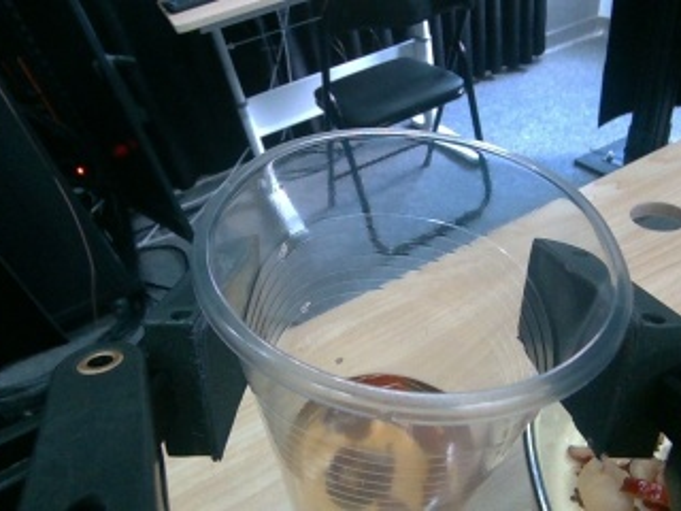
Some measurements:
what's the gap in depth from the surface at (26, 50) to the surface at (486, 50)
In meters, please. Format: JSON
Answer: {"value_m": 0.71}
Where along the depth axis is the surface at (605, 22), counting from the camera in meters? Format: JSON
Answer: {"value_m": 2.55}
How much distance lies between the surface at (416, 409) and the surface at (486, 50), point to point in meters? Format: JSON
Answer: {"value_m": 2.59}
Tell me how far into the scene the surface at (18, 62) sits, measured from the camera. In meters, please. Format: JSON
Answer: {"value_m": 1.61}
The surface at (384, 69) to the surface at (254, 79), how far in meters? Format: JSON
Answer: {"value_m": 0.64}
Say the depth of the surface at (416, 409). In meters, please. Format: JSON
Answer: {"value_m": 0.06}
